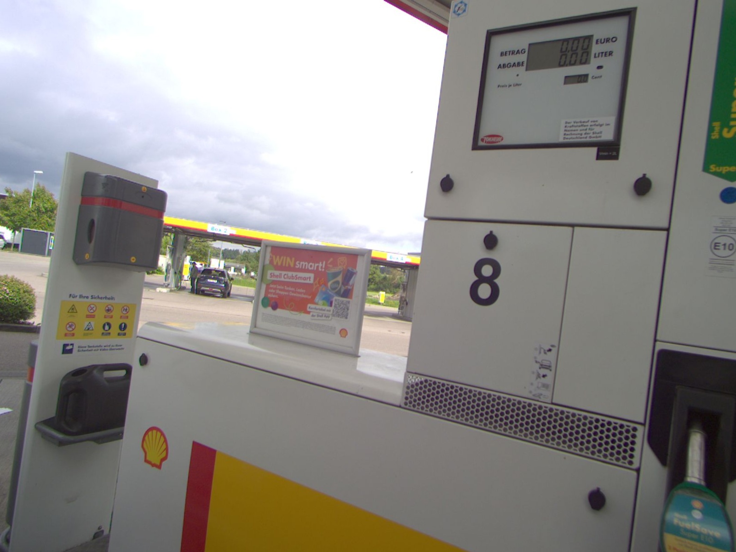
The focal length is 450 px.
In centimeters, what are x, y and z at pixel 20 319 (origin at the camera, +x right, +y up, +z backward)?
(-632, -76, -823)

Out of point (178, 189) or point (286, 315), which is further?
point (286, 315)

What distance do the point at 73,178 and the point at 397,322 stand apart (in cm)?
2373

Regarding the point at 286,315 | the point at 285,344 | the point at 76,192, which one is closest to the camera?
the point at 76,192

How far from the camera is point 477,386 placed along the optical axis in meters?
9.03

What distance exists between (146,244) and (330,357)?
9292mm

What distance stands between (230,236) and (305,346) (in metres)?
16.4

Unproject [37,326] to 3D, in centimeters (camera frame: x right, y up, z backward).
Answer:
(-686, -102, -940)

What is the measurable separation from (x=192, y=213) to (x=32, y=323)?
8604mm

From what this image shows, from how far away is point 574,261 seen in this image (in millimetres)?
24739

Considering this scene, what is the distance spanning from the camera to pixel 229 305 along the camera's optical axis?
21357mm

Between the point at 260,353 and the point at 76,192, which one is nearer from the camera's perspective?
the point at 76,192

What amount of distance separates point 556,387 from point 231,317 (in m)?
11.1

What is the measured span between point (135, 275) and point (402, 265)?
88.3 ft

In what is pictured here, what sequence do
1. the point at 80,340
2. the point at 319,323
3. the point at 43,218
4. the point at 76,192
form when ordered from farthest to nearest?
the point at 43,218 > the point at 319,323 > the point at 80,340 > the point at 76,192

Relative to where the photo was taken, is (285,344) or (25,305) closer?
(25,305)

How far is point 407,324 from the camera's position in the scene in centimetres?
2467

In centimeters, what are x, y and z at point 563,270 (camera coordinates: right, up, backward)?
(1041, 28, -2415)

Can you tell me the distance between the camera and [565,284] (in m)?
24.3

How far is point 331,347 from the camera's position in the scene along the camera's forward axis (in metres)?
12.8

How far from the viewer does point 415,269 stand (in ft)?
95.1

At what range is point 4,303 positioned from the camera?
26.0 ft

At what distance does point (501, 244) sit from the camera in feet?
104
